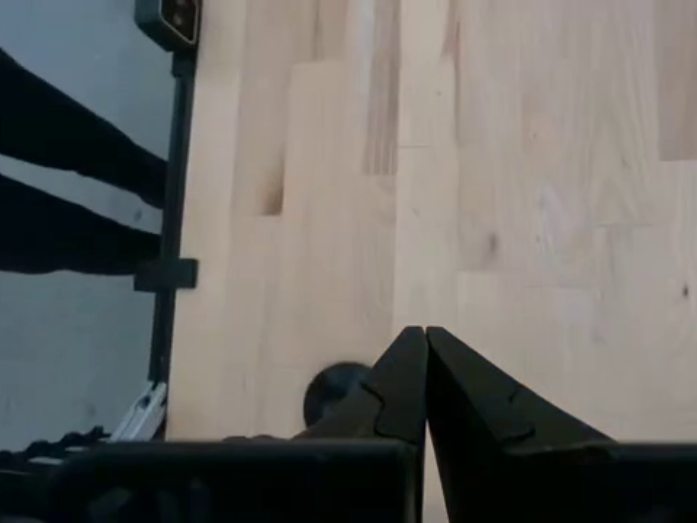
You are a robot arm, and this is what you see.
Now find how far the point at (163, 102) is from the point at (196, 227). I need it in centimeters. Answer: 124.8 cm
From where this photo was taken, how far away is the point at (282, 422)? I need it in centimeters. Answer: 36.5 cm
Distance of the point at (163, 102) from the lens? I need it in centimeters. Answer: 148.3 cm
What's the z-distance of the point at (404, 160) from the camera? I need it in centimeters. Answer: 36.8 cm
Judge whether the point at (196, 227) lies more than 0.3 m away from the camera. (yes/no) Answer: yes
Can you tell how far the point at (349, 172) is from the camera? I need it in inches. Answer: 14.9 in
